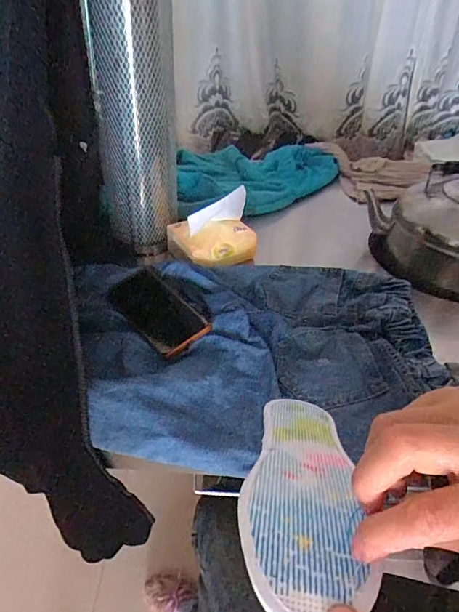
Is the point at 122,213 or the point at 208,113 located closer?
the point at 122,213

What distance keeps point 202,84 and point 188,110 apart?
0.399 ft

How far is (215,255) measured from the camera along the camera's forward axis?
679 mm

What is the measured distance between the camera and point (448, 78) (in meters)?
1.50

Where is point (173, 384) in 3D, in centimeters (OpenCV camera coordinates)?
(-6.5, 9.2, 50.1)

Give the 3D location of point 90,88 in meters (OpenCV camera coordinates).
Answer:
(-0.184, -0.288, 0.565)

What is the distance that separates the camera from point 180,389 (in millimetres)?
497

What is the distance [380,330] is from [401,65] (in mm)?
1292

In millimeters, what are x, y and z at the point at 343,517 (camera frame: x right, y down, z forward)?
(62, 115, 233)

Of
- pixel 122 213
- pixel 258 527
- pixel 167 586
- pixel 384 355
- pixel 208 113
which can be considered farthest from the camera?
pixel 208 113

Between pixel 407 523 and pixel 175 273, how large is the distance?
0.49m

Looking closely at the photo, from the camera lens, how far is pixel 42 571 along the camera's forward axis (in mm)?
920

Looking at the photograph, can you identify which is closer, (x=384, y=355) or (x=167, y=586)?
(x=384, y=355)

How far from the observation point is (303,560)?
0.20m

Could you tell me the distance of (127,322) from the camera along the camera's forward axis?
0.55m

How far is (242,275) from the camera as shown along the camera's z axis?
658 mm

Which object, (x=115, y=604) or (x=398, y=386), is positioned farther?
(x=115, y=604)

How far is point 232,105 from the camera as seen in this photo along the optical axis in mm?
1549

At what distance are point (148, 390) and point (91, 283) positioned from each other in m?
0.19

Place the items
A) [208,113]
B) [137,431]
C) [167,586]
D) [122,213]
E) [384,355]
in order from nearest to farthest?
[137,431], [384,355], [122,213], [167,586], [208,113]

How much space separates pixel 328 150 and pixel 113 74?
636 mm

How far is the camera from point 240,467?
0.44 meters

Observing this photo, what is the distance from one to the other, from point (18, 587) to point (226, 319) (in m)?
0.79
